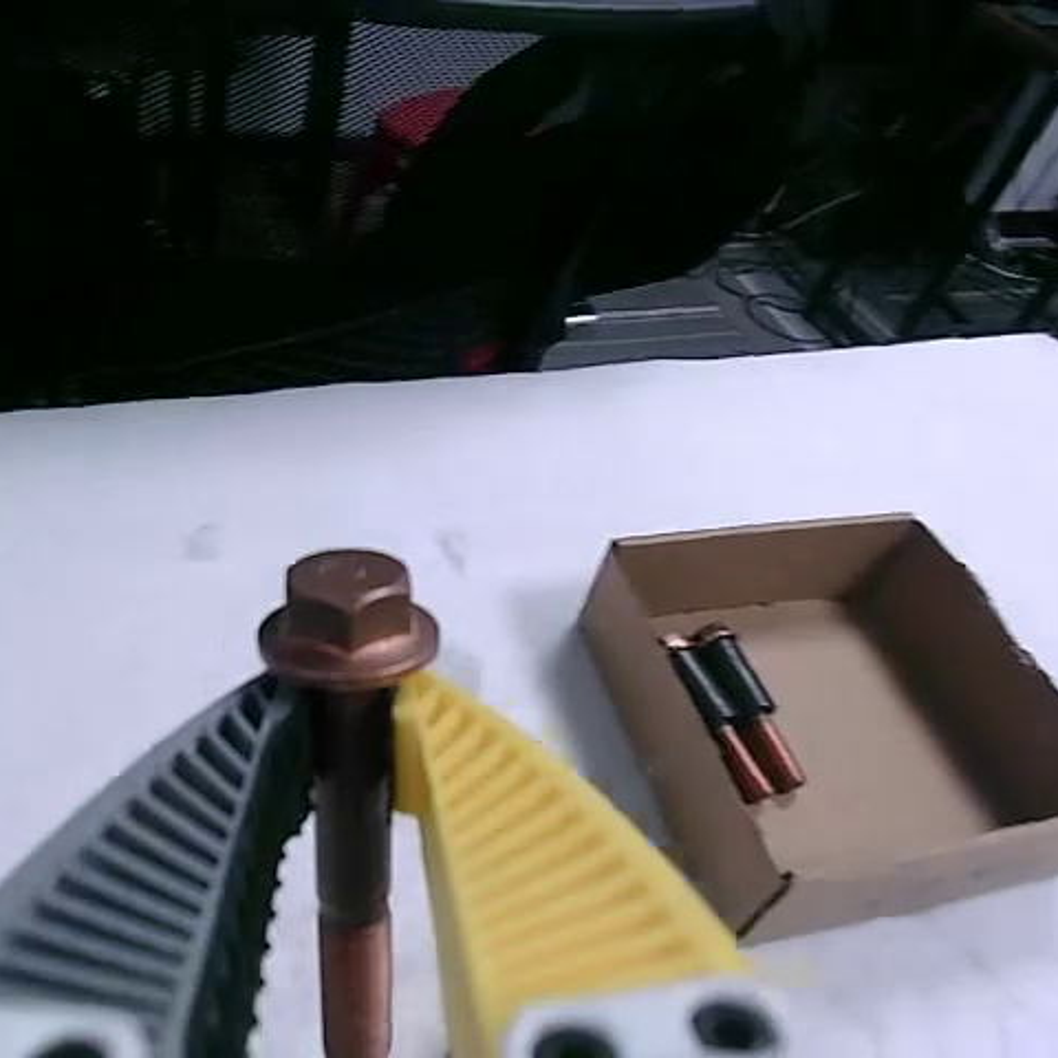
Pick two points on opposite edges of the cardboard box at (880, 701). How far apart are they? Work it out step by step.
True size ≈ 16.2 cm
Endpoints: (635, 752), (1044, 668)
Size in pixels = √((1044 - 635)² + (752 - 668)²) = 418 px
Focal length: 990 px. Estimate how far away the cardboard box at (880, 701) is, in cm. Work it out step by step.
Depth = focal length · true size / size in pixels = 990 · 16.2 / 418 = 38.4 cm
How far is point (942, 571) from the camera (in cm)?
42.4
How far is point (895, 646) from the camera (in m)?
0.444
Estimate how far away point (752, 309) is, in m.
1.929
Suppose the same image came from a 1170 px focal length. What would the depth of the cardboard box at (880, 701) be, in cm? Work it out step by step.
Depth = focal length · true size / size in pixels = 1170 · 16.2 / 418 = 45.3 cm
